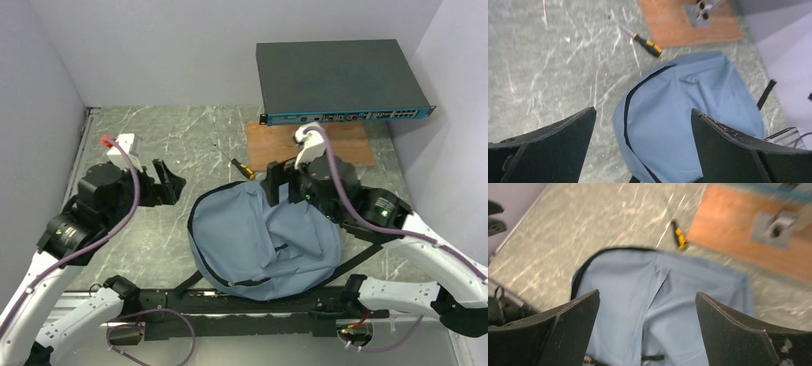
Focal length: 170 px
> Would you say point <748, 9> or the bag at <694, 103> is farther from the camera?
A) the bag at <694, 103> B) point <748, 9>
B)
> Give me the depth of point <710, 131>.
A) 5.6 cm B) 18.2 cm C) 3.1 cm D) 10.1 cm
D)
> Identify whichever of point <612, 139> and point <593, 120> lies farther from the camera.
A) point <593, 120> B) point <612, 139>
B)
> Estimate how far from the lens point <563, 133> is.
A) 9.4 cm B) 25.3 cm C) 15.4 cm D) 41.4 cm
A)
> Is point <712, 121> at less than 20 cm from the camera?
A) Yes B) No
A)
> If I'm looking through this camera, how far away is point <544, 166>?
A) 11.5 cm B) 7.8 cm C) 5.2 cm
B)
